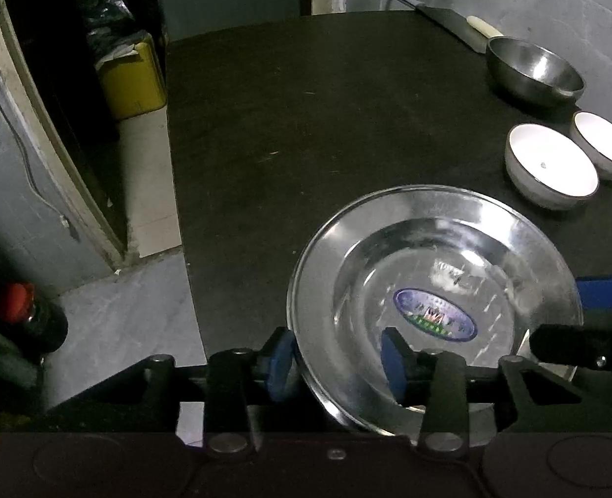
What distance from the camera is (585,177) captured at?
245 mm

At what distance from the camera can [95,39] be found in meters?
1.169

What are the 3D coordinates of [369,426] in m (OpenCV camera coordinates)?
(0.026, 0.076, 0.144)

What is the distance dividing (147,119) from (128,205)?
1.814 ft

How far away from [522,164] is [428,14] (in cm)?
40.9

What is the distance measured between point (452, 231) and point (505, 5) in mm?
463

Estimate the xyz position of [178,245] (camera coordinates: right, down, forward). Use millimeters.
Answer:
(-422, -13, 1170)

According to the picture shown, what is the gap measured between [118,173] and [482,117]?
1440 mm

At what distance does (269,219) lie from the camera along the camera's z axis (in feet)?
0.847

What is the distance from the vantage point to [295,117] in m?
0.326

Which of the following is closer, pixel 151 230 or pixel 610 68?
pixel 610 68

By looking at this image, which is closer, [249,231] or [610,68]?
[249,231]

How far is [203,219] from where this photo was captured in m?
0.261

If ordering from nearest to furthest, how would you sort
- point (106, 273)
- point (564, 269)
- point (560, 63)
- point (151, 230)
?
1. point (564, 269)
2. point (560, 63)
3. point (106, 273)
4. point (151, 230)

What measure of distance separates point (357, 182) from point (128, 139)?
1566mm

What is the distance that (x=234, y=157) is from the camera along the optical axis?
29.7cm

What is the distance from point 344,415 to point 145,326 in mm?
1017

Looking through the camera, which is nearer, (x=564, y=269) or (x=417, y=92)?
(x=564, y=269)

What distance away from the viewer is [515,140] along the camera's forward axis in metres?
0.264

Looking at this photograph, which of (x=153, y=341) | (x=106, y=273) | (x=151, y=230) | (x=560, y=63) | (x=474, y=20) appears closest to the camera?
(x=560, y=63)

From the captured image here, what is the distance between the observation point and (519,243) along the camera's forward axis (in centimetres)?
19.3

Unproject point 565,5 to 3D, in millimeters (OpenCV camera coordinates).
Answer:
(330, -321, 309)

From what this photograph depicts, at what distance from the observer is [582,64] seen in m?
0.330
